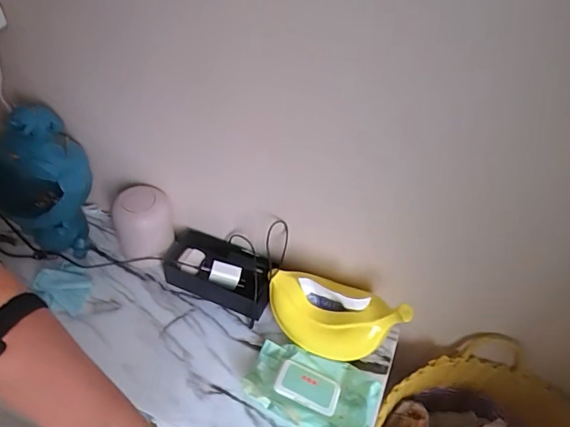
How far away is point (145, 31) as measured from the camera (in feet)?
1.830

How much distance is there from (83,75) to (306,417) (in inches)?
23.76

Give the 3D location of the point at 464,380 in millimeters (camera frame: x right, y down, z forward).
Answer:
(322, 299, 837)

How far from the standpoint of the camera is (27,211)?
0.807 meters

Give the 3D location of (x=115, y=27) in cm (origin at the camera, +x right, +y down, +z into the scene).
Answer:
(-21.8, -23.9, 58.6)

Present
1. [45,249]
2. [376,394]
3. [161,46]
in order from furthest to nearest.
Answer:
[45,249], [376,394], [161,46]

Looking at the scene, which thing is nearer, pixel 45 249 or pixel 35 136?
pixel 35 136

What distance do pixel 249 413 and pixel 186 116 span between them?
0.456 metres

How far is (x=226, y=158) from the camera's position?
2.333ft

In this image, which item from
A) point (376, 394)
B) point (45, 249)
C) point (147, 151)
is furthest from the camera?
point (45, 249)

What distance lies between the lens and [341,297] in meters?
0.709

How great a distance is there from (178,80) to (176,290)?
15.59 inches

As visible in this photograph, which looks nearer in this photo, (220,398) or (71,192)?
(220,398)

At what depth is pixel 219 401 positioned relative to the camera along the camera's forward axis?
2.325ft

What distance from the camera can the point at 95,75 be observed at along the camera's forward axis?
68.1 cm

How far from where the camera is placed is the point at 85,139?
813mm

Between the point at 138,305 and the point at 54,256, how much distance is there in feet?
0.657

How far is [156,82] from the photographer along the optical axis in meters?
0.640

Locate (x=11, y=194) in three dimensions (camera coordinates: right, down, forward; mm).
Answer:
(-484, -34, 806)

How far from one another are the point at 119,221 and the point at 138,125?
0.616ft

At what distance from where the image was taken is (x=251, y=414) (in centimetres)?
69.9

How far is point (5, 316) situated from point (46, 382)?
2.65 inches

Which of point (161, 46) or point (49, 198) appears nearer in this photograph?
point (161, 46)
